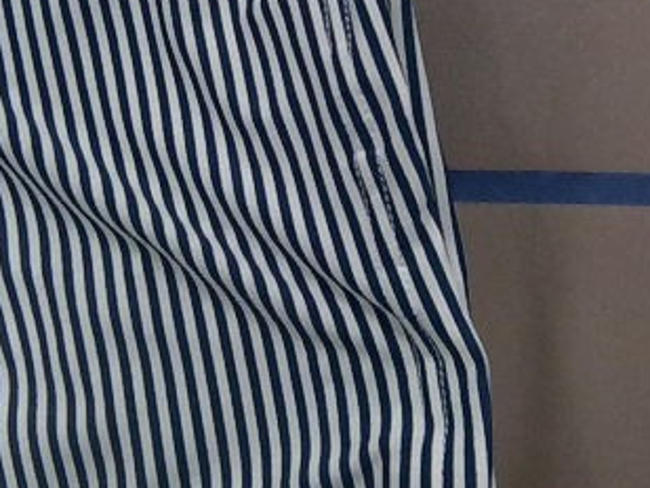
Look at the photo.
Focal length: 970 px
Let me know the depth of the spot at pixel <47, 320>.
approximately 0.297 metres
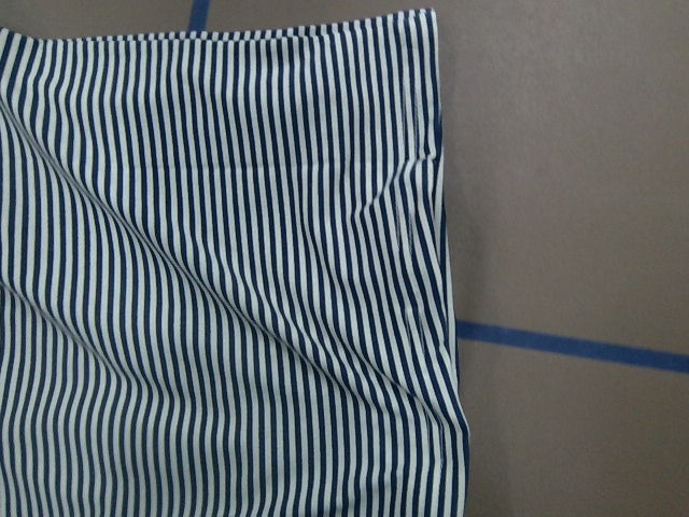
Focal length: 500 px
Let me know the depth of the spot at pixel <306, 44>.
approximately 0.275 metres
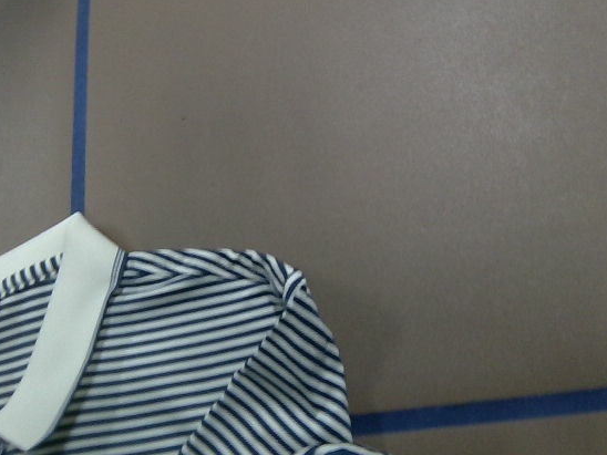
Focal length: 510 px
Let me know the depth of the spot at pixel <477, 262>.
approximately 0.258 metres
